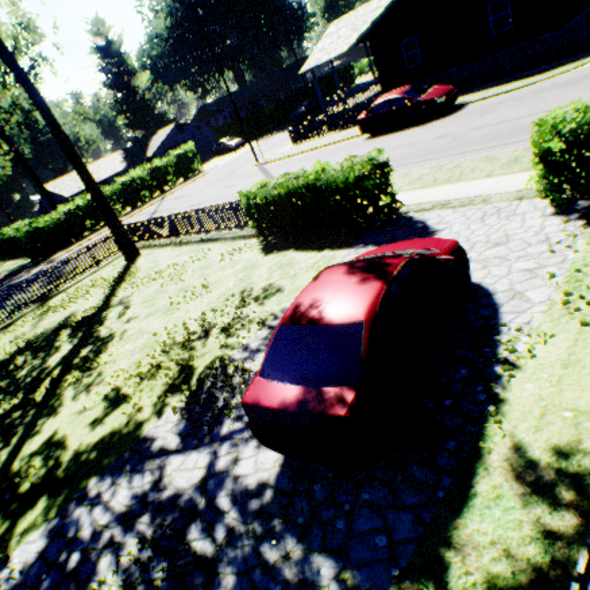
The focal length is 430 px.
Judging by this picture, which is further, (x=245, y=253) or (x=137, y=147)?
(x=137, y=147)

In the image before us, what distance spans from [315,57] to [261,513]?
111 ft

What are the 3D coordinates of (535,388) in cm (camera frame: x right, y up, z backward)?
(285, -113, -553)

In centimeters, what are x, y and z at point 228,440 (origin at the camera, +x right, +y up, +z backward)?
(-105, -226, -656)

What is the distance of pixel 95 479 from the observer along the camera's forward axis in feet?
22.4

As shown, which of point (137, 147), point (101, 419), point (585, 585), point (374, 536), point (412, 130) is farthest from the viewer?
point (137, 147)

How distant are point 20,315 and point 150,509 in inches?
715

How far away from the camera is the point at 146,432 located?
751 cm

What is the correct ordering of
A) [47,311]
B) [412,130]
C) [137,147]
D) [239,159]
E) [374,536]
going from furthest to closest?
[137,147], [239,159], [412,130], [47,311], [374,536]

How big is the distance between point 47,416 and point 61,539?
4321 mm

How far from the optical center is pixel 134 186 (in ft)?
132

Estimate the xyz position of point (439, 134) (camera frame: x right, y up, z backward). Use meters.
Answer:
(5.80, 6.60, -18.69)

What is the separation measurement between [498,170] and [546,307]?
658 centimetres

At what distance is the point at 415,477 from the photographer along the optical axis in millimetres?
4970

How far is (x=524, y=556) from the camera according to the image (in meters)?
3.95

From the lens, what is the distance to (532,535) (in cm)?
409

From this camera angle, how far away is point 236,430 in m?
6.72

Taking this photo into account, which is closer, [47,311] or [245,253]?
[245,253]

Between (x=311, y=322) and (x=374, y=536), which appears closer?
(x=374, y=536)

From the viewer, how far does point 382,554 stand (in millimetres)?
4328

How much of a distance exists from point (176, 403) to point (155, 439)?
0.92m

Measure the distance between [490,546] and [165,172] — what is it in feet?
145

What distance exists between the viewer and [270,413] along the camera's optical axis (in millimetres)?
5121
